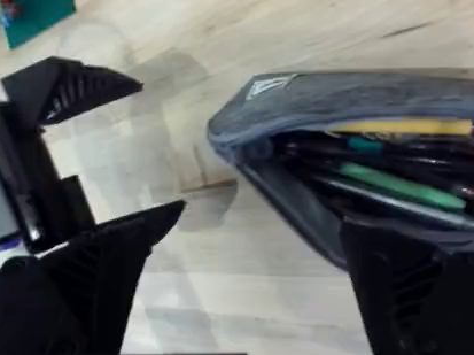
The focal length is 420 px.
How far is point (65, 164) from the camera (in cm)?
56.8
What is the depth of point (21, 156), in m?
0.32
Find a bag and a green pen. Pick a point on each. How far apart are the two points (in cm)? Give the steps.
Bag: pixel (286, 102), depth ≈ 26.2 cm
Green pen: pixel (434, 197), depth ≈ 26.8 cm
Difference in the image plane ≈ 11.2 cm
Depth difference = 26.8 − 26.2 = 0.6 cm
Straight-line distance = √(difference in the image plane² + depth difference²) = √(11.2² + 0.6²) = 11.2 cm
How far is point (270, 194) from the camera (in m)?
0.28
